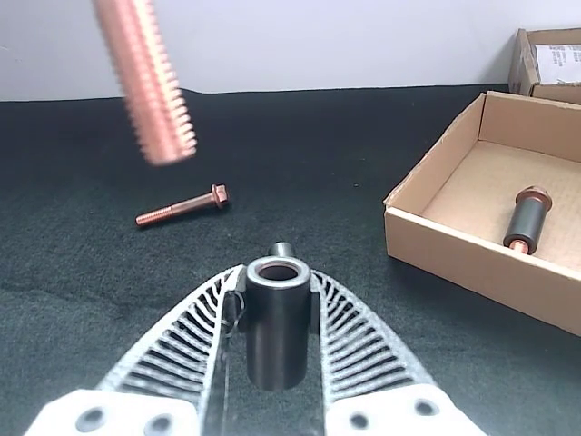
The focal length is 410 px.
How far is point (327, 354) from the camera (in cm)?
9.8
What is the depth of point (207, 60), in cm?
45.5
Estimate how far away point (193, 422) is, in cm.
7.3
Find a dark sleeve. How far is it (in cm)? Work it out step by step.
Location: (279, 318)
Edge pixels: (244, 314), (310, 318)
Span in the image = sqrt((310 - 244)^2 + (318 - 314)^2) = 66 px
Real span ≈ 2.0 cm
Depth = focal length * real span / span in the image = 410 * 2.0 / 66 = 12.4 cm
